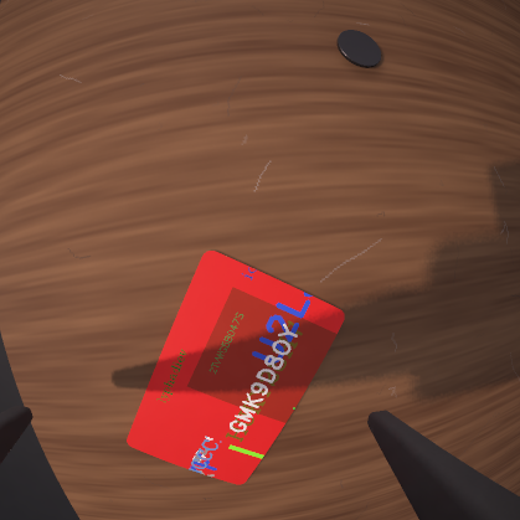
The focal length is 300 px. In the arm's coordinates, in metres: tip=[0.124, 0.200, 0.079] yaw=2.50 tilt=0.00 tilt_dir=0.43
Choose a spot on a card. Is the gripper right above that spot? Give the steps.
Card: at (232, 369)
Spot straight below the gripper: (197, 391)
Offset right in the image ≈ 0.012 m
Offset up in the image ≈ 0.009 m
Image right, in the arm's axes = (cos(yaw), sin(yaw)) = (cos(2.50), sin(2.50)) = (-0.801, 0.598)
Image up, in the arm's axes = (-sin(yaw), cos(yaw)) = (-0.598, -0.801)
Move = offset right · image right + offset up · image up = 0.012 · (-0.801, 0.598) + 0.009 · (-0.598, -0.801) = (-0.015, 0.000) m
New position = tip + move = (0.124, 0.200) + (-0.015, 0.000) = (0.109, 0.200) m
Distance to move = √((-0.015)² + 0.000²) = 0.015 m
Lined up (within 0.02 m)? 0.015 < 0.02, so yes
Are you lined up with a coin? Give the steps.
Coin: at (359, 49)
Spot straight below the gripper: (197, 391)
Offset right in the image ≈ 0.063 m
Offset up in the image ≈ 0.132 m
Image right, in the arm's axes = (cos(yaw), sin(yaw)) = (cos(2.50), sin(2.50)) = (-0.801, 0.598)
Image up, in the arm's axes = (-sin(yaw), cos(yaw)) = (-0.598, -0.801)
Move = offset right · image right + offset up · image up = 0.063 · (-0.801, 0.598) + 0.132 · (-0.598, -0.801) = (-0.129, -0.068) m
New position = tip + move = (0.124, 0.200) + (-0.129, -0.068) = (-0.005, 0.132) m
Distance to move = √((-0.129)² + (-0.068)²) = 0.146 m
Lined up (within 0.02 m)? 0.146 ≥ 0.02, so no
